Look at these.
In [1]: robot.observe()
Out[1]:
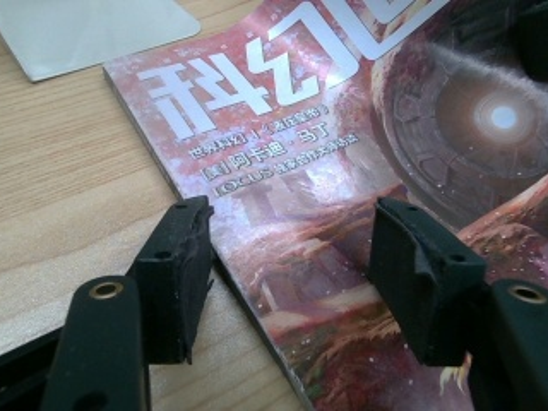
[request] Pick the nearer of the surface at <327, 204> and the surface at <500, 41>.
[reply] The surface at <327, 204>.
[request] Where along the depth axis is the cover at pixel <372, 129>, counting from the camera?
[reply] Approx. 0.148 m.
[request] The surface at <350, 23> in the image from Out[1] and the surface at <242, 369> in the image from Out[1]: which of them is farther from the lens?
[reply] The surface at <350, 23> in the image from Out[1].
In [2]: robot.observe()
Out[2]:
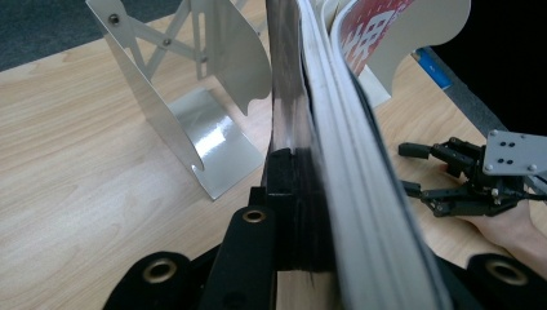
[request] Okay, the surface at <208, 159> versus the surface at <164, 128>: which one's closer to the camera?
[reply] The surface at <164, 128>.
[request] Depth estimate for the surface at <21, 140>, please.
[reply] Approx. 0.313 m.
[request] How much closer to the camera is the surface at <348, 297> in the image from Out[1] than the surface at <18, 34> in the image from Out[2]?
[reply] 0.957 m.
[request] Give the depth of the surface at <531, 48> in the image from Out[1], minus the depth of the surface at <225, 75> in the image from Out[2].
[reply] -0.201 m.
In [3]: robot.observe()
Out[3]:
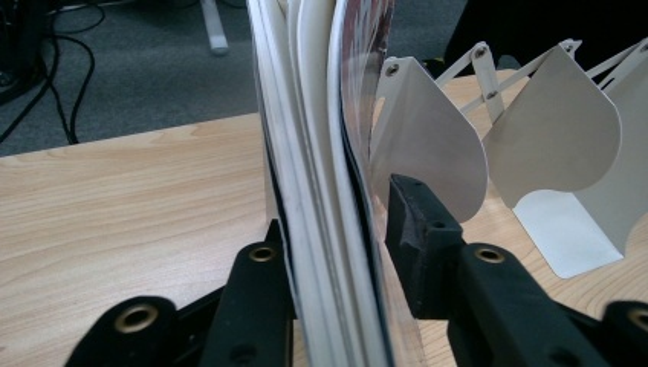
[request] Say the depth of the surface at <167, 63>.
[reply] Approx. 1.356 m.
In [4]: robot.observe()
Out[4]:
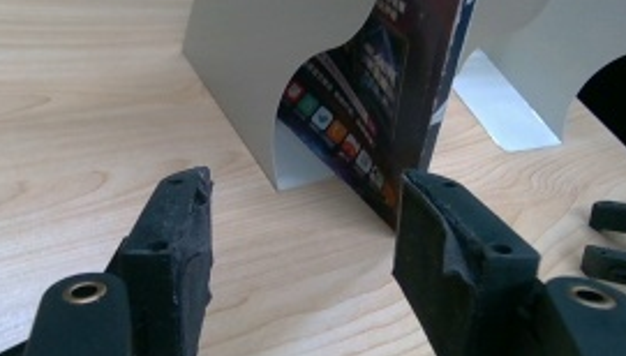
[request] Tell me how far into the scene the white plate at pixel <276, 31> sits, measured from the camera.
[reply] Approx. 0.276 m.
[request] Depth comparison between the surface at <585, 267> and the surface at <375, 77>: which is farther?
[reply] The surface at <585, 267>.
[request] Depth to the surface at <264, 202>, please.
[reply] Approx. 0.307 m.
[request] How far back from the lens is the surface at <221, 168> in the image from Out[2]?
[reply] Approx. 0.344 m.
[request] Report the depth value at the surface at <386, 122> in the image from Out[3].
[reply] Approx. 0.252 m.
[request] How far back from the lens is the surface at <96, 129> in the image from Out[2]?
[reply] Approx. 0.333 m.
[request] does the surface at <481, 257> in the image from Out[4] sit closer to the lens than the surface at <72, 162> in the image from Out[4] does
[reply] Yes.
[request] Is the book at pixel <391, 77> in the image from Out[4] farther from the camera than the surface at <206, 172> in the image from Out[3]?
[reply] No.
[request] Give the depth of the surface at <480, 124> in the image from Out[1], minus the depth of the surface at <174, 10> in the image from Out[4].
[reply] -0.249 m.
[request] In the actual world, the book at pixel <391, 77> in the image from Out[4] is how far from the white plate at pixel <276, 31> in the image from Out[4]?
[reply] Approx. 0.070 m.
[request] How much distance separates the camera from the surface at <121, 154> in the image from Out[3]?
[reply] Approx. 0.328 m.
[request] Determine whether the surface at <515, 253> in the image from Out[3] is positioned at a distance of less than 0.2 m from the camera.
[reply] No.
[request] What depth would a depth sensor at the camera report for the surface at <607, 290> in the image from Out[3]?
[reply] Approx. 0.311 m.
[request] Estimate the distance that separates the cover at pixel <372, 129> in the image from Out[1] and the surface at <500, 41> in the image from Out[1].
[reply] Approx. 0.055 m.
